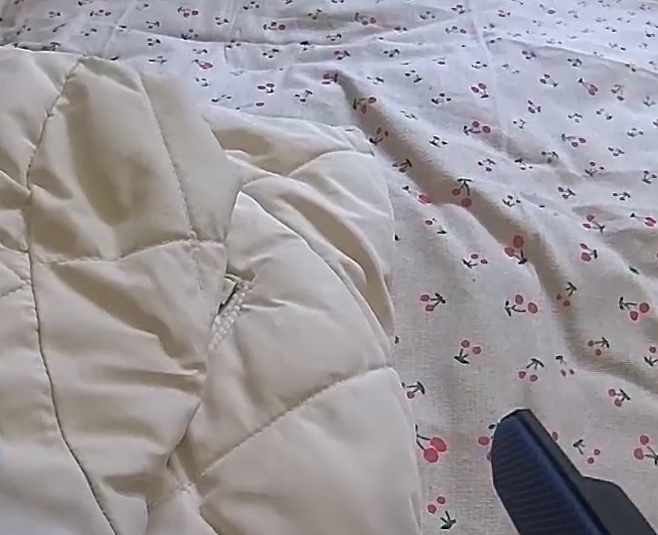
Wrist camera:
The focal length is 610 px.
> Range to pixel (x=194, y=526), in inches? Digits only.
5.6
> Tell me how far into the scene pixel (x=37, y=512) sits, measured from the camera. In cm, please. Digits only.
11.0
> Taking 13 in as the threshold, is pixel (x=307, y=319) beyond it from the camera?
no
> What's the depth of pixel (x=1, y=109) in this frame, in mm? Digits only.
175
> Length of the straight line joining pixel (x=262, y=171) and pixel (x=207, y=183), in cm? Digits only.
8.3
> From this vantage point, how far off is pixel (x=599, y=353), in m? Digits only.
0.291
